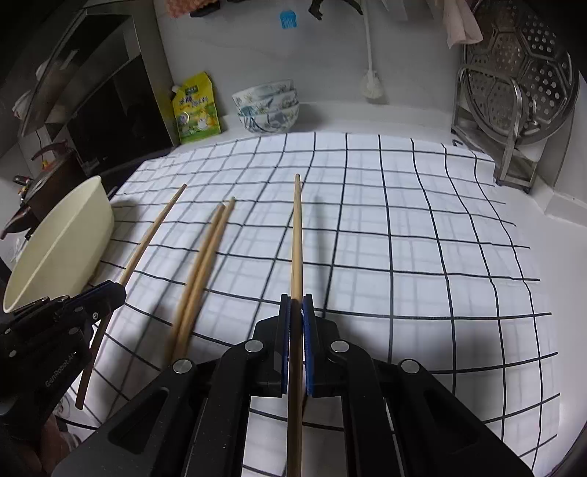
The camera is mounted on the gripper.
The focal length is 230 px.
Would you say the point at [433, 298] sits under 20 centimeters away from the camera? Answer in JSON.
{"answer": true}

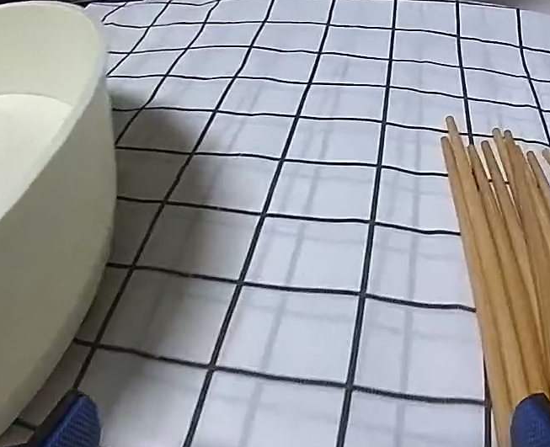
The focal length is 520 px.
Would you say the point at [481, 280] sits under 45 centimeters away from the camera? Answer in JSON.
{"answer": true}

